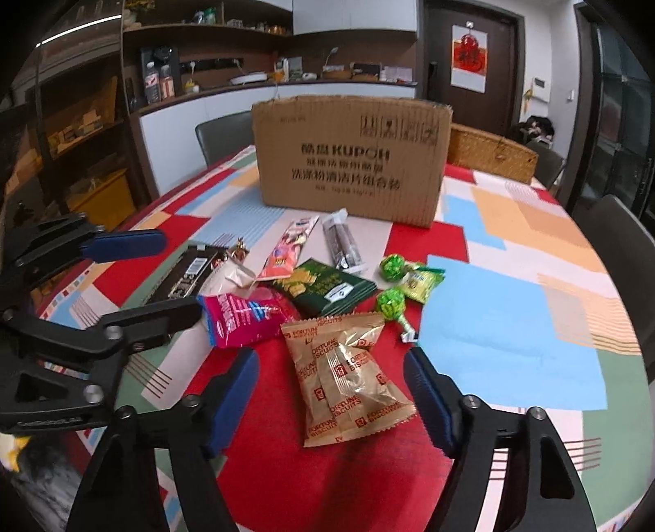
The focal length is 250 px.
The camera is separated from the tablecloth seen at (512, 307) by 20.2 centimeters.
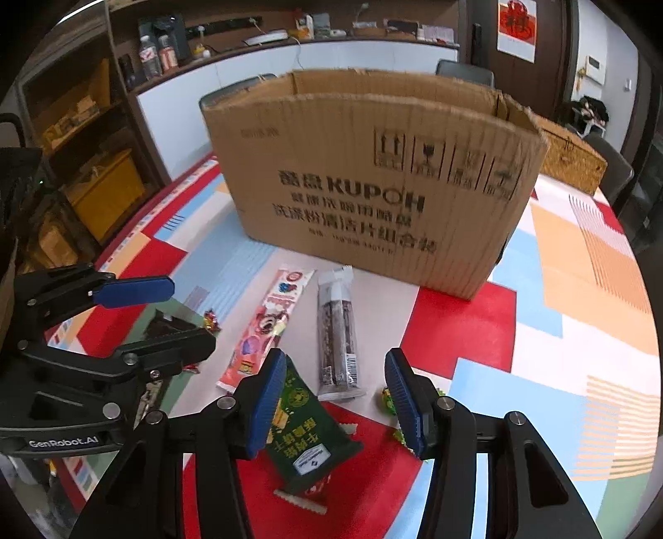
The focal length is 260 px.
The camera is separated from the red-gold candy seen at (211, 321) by 20.3 centimeters.
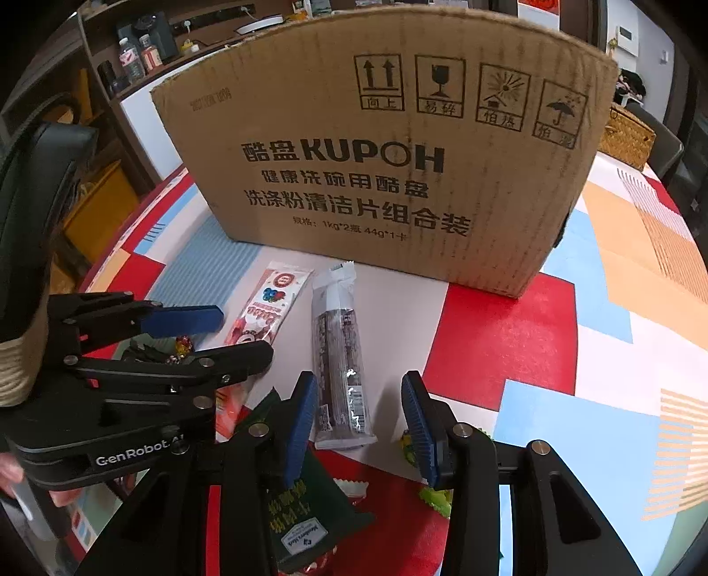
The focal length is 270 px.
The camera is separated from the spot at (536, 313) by 14.9 centimeters.
